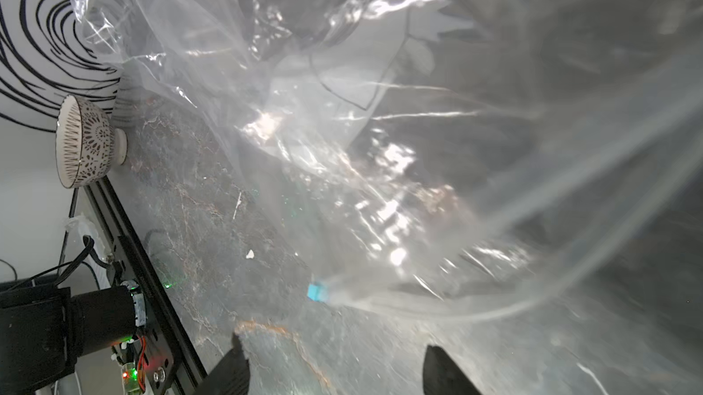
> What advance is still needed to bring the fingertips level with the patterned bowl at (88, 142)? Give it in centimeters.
28.5 centimeters ahead.
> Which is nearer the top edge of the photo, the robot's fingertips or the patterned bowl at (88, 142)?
The patterned bowl at (88, 142) is nearer the top of the photo than the robot's fingertips.
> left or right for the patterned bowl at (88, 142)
Left, I think.
